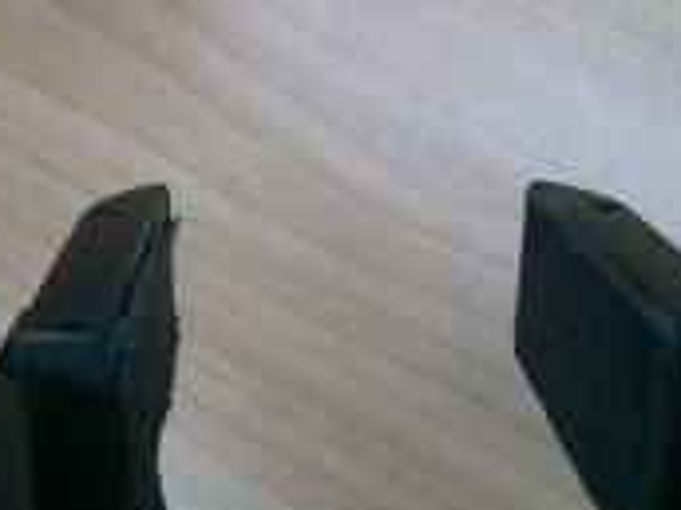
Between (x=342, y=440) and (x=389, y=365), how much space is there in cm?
1.7

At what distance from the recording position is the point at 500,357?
0.566 ft

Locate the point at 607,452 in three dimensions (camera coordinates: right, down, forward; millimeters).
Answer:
(25, 19, 86)

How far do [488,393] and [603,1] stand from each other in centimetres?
8.7

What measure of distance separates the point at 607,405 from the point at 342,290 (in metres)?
0.094

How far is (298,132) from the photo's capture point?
0.182 metres

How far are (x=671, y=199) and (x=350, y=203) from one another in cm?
6.4

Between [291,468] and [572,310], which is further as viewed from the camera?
[291,468]

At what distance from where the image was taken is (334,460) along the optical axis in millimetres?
169

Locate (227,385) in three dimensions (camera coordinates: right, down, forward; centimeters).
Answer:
(-2.3, 2.6, 17.2)

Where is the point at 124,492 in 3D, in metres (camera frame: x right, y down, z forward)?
(-0.019, 0.020, 0.075)

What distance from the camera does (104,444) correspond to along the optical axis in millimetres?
73

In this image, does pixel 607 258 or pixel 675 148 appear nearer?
pixel 607 258

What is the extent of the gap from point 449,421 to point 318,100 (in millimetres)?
71

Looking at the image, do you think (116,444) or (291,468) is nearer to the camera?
(116,444)

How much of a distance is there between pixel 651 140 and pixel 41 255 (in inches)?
5.07

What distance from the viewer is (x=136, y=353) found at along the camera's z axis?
78 millimetres

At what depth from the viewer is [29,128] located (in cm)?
18.3

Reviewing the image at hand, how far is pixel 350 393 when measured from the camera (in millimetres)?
172

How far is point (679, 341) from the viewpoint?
73 mm

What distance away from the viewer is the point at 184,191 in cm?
18.0
